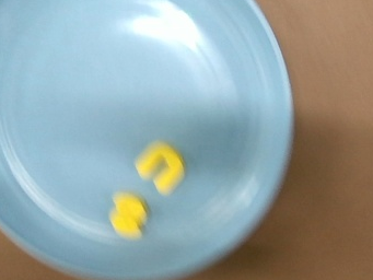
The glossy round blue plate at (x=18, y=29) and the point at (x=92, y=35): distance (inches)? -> 1.7
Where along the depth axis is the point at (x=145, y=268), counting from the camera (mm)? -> 254
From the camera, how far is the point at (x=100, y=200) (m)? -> 0.266
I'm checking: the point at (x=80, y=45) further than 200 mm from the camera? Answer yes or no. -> yes
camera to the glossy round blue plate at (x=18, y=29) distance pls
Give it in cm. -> 24.8
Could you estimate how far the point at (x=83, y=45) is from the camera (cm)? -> 24.9
